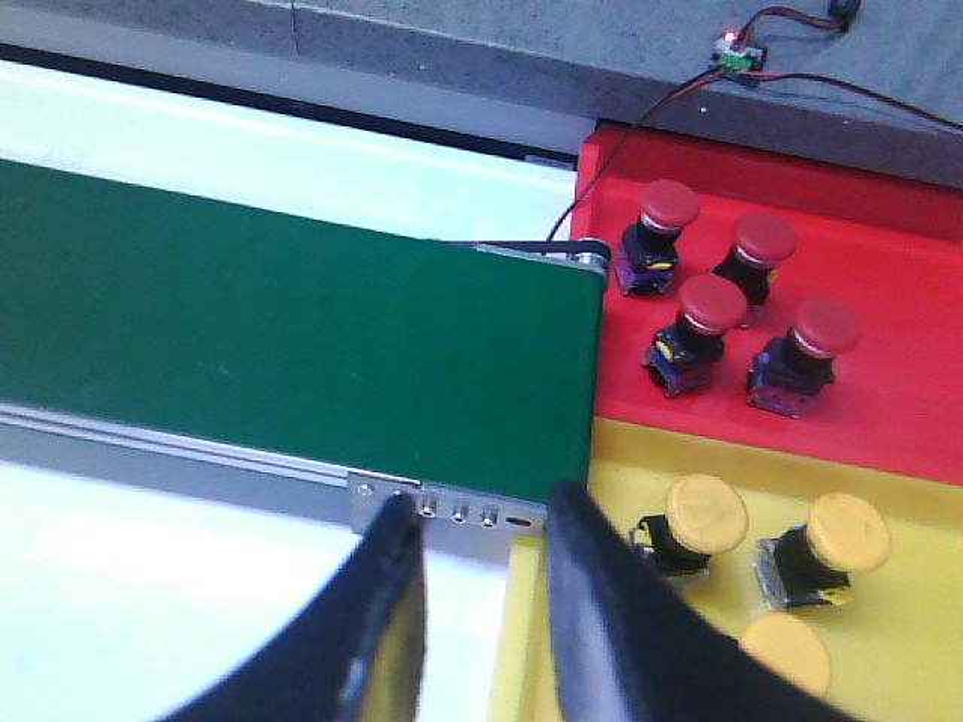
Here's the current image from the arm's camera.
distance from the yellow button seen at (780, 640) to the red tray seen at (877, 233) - 14.7 inches.
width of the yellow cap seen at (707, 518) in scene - 1.5 inches.
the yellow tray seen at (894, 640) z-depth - 15.3 inches.
